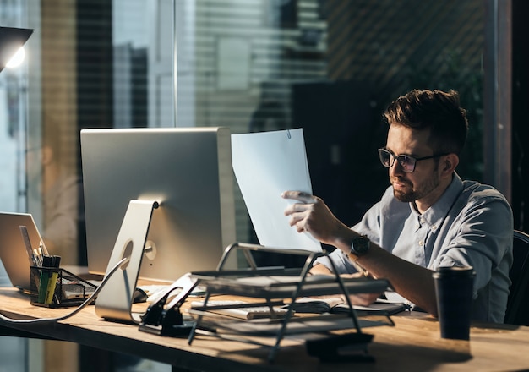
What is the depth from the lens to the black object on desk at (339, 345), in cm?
270.4
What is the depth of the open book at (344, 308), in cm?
321.7
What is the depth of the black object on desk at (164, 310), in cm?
299.7
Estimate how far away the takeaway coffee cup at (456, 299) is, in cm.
291.3
